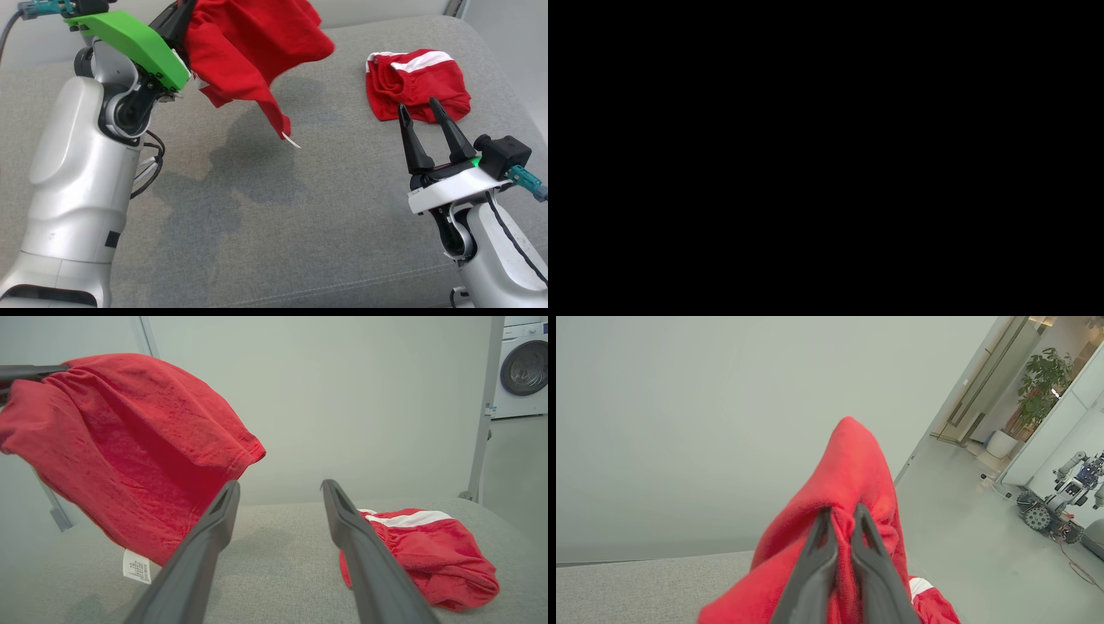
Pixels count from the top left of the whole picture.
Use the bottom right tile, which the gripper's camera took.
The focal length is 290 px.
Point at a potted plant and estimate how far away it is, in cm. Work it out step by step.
Position in the image: (1040, 376)
Endpoints: (1012, 448), (1058, 353)
Size in pixels = sqrt((1058 - 1012)^2 + (448 - 353)^2) = 106 px
True size ≈ 122.1 cm
Distance from the camera = focal length * true size / size in pixels = 290 * 122.1 / 106 = 334.0 cm
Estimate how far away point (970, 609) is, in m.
1.389
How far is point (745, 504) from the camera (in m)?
0.698
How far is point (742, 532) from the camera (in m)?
0.749
